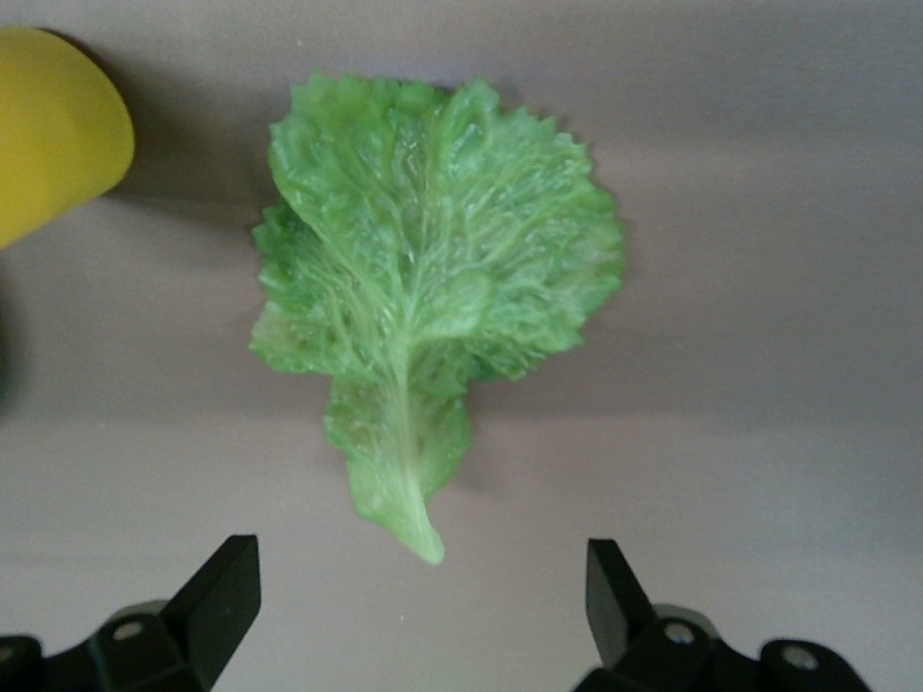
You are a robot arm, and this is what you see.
Input: Before grasping the yellow squeeze bottle at 65,123, should you move the gripper right?
Output: no
Input: What lateral and vertical jog brings the TCP onto the line toward the green lettuce leaf at 440,238? Answer in a sentence.
Output: To aim the arm at the green lettuce leaf at 440,238, jog it 0 centimeters right and 9 centimeters up.
